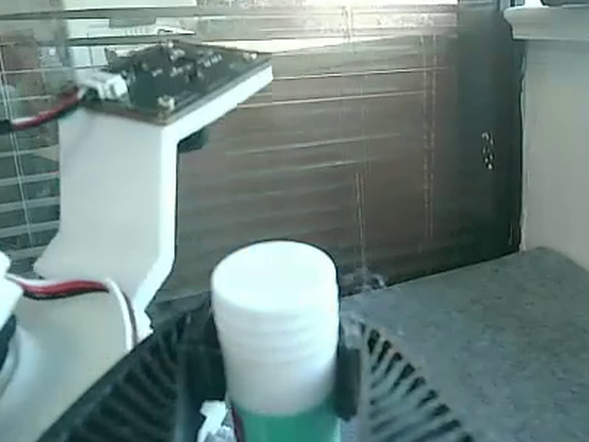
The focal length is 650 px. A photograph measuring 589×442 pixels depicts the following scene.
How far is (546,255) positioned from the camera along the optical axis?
71.7cm

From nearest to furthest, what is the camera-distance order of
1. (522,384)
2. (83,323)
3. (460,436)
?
(460,436), (83,323), (522,384)

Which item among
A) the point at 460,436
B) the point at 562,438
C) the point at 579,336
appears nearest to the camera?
the point at 460,436

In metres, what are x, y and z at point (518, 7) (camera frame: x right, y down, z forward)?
(0.223, -0.212, 0.641)

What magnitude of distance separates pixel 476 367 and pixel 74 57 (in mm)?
435

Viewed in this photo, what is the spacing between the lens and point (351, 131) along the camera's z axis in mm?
686

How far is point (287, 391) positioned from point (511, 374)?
451 mm

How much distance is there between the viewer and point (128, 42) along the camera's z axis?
1.961 feet

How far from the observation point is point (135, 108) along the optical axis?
0.465 feet

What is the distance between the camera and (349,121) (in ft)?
2.241

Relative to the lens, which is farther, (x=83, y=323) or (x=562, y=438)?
(x=562, y=438)

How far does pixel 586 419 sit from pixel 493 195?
0.342 m

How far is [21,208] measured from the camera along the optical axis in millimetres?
605

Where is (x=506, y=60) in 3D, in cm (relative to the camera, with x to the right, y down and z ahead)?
(22.8, -17.3, 69.4)

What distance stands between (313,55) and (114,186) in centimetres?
53.4

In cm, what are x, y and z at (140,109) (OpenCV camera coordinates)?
(-3.3, -2.4, 14.1)

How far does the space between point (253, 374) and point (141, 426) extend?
0.021m

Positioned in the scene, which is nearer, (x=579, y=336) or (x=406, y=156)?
(x=579, y=336)

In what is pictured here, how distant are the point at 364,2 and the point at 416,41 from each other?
2.80 inches

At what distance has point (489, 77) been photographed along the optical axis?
712 millimetres

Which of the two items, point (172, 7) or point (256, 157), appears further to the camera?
point (256, 157)

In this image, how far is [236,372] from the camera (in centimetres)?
11.0

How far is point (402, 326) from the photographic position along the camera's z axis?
604 millimetres
